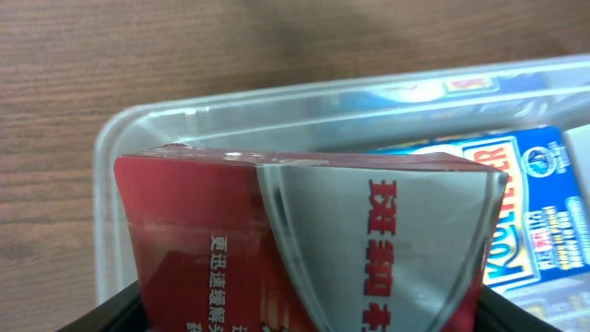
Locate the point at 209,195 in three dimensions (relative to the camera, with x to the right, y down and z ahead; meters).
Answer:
(-0.019, 0.006, 0.064)

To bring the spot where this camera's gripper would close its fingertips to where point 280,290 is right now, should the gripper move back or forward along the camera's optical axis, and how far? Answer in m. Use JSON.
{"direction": "back", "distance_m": 0.032}

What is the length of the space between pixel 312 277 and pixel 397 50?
0.771 feet

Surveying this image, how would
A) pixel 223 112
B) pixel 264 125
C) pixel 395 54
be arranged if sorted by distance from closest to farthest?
pixel 223 112, pixel 264 125, pixel 395 54

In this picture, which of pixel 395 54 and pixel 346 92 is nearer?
pixel 346 92

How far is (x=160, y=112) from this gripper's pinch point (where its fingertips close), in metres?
0.081

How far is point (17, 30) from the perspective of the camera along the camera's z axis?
217mm

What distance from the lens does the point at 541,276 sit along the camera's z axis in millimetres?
192

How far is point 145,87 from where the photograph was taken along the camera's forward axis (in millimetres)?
220

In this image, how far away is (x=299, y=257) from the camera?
6.3 centimetres

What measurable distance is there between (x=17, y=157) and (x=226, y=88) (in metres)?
0.149

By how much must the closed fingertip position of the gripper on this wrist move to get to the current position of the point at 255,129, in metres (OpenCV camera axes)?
(-0.020, -0.053, 0.060)

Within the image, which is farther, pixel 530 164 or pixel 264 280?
pixel 530 164

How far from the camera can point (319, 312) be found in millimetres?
63

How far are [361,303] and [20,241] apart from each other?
0.234m

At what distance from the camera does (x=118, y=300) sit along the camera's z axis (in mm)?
67

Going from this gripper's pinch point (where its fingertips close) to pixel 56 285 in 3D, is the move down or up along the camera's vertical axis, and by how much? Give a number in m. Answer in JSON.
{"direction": "down", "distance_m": 0.043}

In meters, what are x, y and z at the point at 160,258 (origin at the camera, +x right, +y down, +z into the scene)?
(-0.030, 0.020, 0.065)

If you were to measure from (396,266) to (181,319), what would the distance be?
0.159ft

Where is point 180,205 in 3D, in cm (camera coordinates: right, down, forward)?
(-2.5, 0.8, 6.4)

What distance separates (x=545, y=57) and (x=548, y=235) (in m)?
0.167

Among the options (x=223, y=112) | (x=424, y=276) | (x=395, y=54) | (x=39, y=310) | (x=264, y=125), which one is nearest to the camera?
(x=424, y=276)

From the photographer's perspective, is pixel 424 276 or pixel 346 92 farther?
pixel 346 92

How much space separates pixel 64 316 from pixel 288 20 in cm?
26.1

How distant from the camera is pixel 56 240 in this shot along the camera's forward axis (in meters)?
0.195

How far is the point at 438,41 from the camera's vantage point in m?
0.254

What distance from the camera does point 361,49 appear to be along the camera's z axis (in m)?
0.245
